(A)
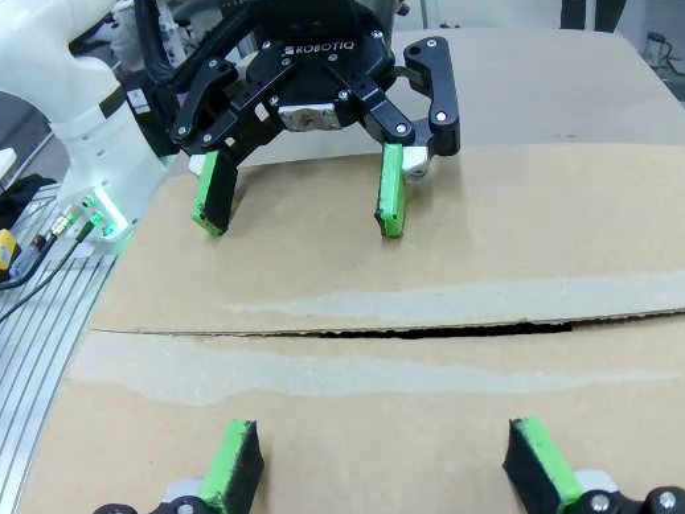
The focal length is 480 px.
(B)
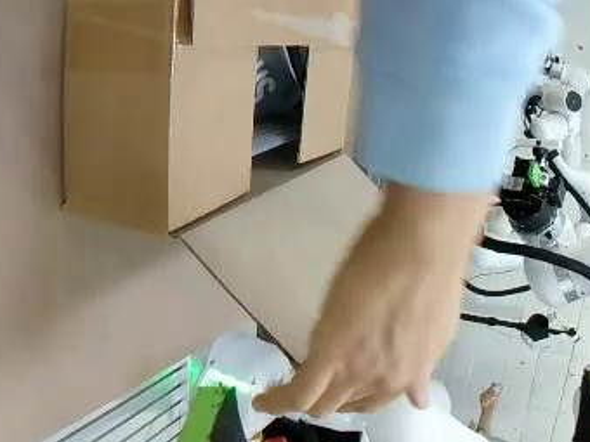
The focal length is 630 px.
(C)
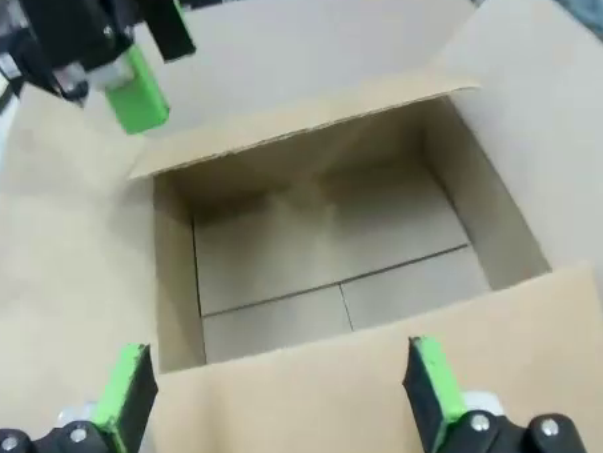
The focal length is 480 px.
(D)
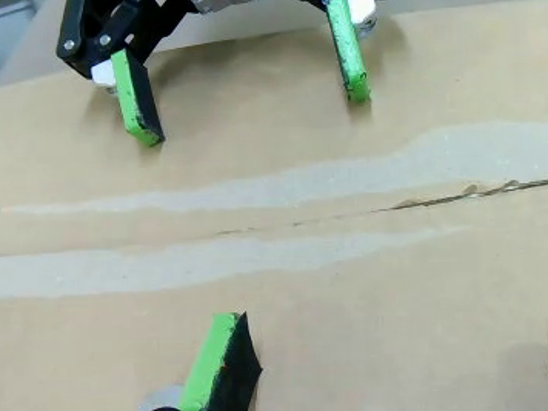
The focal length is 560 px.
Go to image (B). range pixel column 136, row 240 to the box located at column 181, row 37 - 0.220 m
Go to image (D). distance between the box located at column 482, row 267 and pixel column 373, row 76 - 0.107 m
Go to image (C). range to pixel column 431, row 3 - 0.663 m
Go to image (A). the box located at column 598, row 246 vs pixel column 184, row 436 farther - the box located at column 598, row 246
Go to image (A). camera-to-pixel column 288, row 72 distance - 0.243 m
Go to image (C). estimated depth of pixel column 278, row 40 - 0.652 m
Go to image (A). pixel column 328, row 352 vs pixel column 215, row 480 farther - pixel column 328, row 352
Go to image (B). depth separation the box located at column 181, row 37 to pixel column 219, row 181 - 0.088 m
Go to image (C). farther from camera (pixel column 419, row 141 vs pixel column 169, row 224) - pixel column 419, row 141
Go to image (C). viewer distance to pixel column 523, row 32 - 0.320 m
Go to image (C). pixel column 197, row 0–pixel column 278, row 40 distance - 1.783 m
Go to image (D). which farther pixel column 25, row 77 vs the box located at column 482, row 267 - pixel column 25, row 77
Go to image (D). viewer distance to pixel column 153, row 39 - 0.255 m
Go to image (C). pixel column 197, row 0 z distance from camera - 2.149 m
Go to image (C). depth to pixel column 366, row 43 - 0.617 m
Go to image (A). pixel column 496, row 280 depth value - 0.196 m
